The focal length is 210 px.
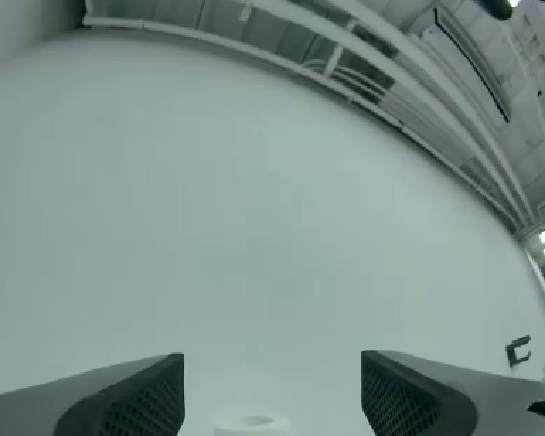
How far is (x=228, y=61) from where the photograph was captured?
37.12 inches

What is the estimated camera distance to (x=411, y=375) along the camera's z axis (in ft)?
0.156

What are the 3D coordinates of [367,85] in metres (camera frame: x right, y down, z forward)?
(0.573, -0.830, 1.183)

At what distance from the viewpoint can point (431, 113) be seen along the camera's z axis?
125.3cm

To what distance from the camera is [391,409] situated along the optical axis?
50 mm

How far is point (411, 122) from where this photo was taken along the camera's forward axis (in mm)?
1342

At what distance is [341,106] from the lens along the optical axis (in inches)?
45.20

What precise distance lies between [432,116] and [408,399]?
1.821 m

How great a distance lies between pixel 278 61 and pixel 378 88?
64.8 centimetres

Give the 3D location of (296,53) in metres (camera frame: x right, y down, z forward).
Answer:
(0.153, -1.080, 1.248)

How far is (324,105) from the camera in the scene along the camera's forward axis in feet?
3.445

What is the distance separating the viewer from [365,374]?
2.72 inches

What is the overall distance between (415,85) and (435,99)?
0.662ft

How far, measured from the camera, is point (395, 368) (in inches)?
2.15

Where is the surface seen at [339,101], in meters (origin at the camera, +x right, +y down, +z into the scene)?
(0.383, -0.692, 1.177)
